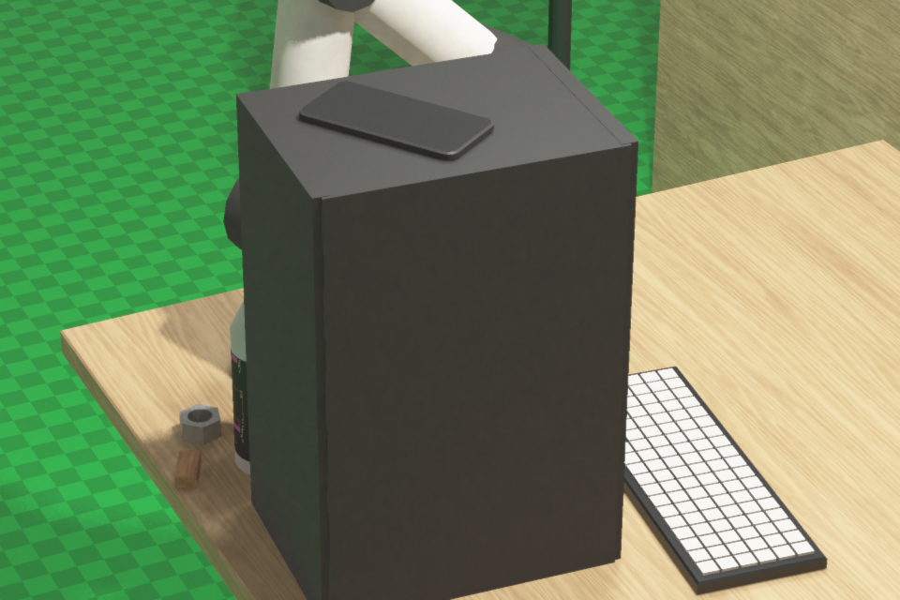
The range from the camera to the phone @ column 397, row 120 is 2.40 m.
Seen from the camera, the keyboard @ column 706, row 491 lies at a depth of 2.67 m.
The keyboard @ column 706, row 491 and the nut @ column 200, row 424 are 0.50 m apart.
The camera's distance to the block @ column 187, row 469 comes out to 2.70 m.
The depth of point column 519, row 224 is 2.38 m.
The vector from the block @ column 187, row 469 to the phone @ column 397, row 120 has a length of 0.49 m.
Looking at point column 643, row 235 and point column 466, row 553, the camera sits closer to point column 466, row 553.
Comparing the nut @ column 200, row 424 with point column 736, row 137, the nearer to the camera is the nut @ column 200, row 424.
